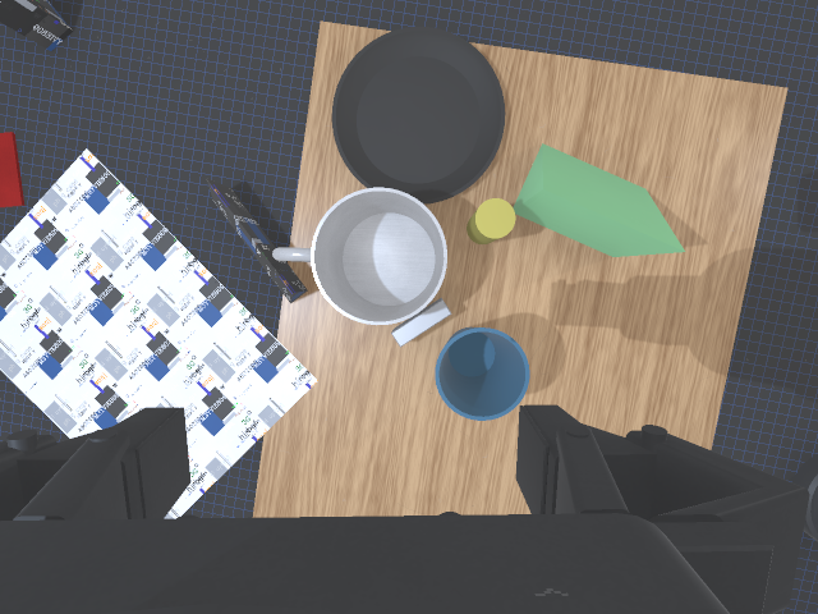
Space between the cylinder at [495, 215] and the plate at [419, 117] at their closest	21 millimetres
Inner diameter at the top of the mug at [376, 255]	93 millimetres
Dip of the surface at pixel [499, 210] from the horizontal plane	0 deg
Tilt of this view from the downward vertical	5 deg
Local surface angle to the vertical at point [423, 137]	90 deg
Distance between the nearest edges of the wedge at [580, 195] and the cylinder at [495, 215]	14 millimetres
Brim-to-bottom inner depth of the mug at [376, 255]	85 millimetres
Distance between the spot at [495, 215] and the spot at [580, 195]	59 millimetres
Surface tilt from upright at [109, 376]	90 deg
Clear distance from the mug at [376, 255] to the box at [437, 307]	8 millimetres
